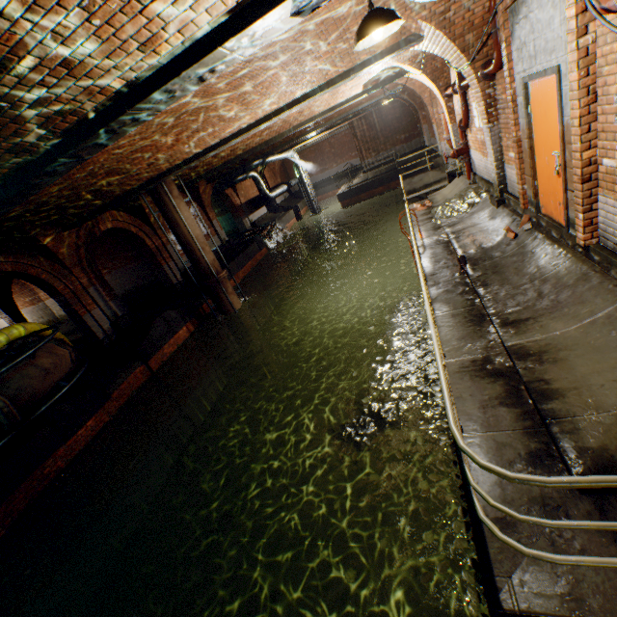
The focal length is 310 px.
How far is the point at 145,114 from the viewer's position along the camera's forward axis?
3.62 m

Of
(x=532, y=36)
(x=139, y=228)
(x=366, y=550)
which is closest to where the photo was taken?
(x=532, y=36)

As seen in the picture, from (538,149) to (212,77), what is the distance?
199 inches

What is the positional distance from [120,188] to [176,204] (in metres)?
2.91

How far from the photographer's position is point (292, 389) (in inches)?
552

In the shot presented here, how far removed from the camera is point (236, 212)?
2420cm

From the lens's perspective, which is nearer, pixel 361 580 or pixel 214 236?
pixel 361 580

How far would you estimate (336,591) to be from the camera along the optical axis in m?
7.03

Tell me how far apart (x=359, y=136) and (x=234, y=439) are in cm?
2363

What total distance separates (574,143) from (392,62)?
778cm

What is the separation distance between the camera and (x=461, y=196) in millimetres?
9820

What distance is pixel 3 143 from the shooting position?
3.37 metres

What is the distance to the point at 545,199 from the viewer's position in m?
5.23

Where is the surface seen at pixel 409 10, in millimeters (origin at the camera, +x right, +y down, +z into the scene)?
(1689, -5002, 5172)

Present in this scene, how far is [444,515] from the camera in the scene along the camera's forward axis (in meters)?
6.97

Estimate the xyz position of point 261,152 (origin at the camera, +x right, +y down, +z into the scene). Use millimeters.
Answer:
(-2600, -8659, 17156)

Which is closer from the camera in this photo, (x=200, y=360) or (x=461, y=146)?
(x=461, y=146)

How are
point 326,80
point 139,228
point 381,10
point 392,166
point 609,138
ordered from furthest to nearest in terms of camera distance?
1. point 392,166
2. point 139,228
3. point 326,80
4. point 609,138
5. point 381,10

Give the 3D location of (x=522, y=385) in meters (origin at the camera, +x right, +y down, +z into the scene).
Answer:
(2.46, 0.88, 3.55)

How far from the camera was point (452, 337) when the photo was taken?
4715 millimetres

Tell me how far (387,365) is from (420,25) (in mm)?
10303

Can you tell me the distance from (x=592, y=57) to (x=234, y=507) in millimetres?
12359

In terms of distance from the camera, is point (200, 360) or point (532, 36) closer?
point (532, 36)
